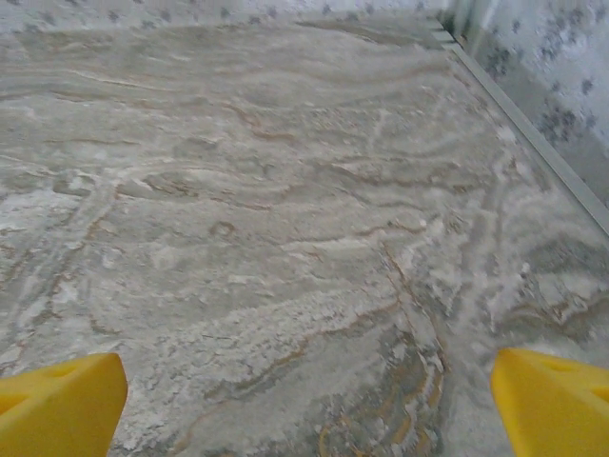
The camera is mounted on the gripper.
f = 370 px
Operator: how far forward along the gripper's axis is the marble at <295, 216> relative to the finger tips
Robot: 0.144 metres
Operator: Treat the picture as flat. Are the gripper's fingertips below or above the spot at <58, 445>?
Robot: Above
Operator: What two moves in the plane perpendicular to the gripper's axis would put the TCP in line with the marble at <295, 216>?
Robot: Left by 0.007 metres; down by 0.020 metres
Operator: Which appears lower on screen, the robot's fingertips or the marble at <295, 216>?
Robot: The robot's fingertips
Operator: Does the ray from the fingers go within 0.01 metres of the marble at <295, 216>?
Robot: No
